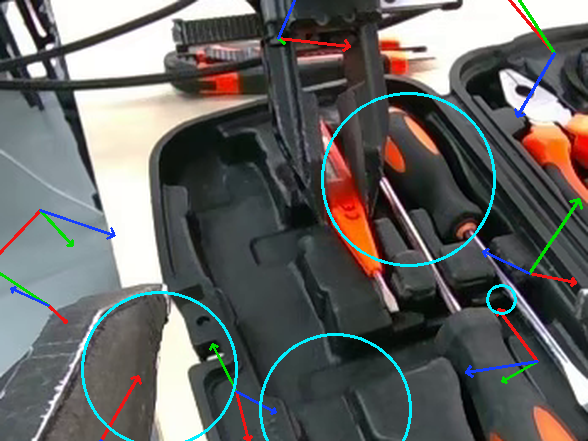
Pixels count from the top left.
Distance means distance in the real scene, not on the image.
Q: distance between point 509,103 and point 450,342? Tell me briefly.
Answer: About 14.4 cm apart.
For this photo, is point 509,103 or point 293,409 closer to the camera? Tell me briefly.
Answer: Point 293,409 is in front.
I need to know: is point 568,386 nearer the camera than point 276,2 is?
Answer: yes
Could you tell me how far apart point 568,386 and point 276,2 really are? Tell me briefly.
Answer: My estimate is 17.0 cm.
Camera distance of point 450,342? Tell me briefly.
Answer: The depth is 22.5 cm.
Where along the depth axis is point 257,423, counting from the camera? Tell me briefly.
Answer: About 20.9 cm.
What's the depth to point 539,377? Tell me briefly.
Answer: Looks like 21.9 cm.
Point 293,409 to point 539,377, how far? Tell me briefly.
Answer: Just about 8.4 cm.
